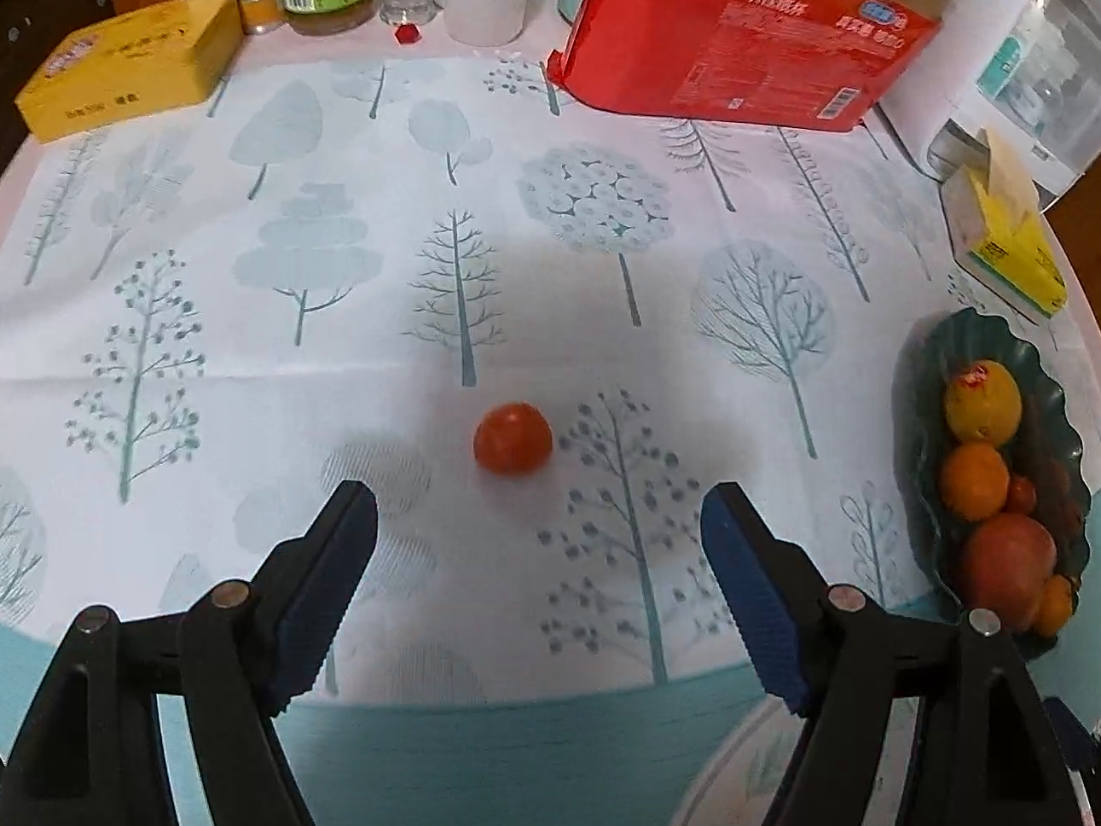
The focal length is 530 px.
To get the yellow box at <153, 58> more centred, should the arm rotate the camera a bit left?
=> yes
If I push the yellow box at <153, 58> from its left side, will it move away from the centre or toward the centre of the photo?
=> toward the centre
